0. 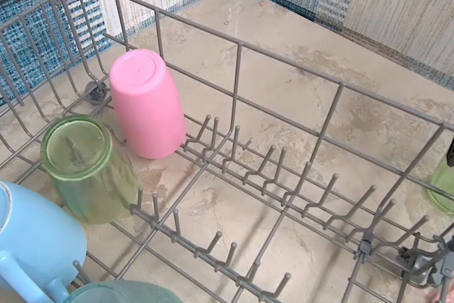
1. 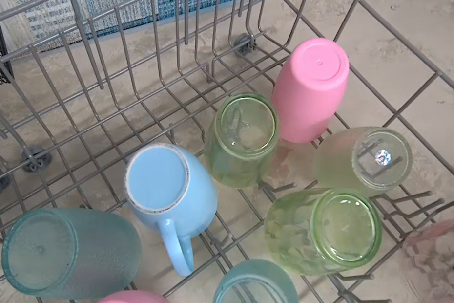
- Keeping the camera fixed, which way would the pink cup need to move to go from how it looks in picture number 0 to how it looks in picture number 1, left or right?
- Right.
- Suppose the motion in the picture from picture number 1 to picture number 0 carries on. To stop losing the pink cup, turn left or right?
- Left.
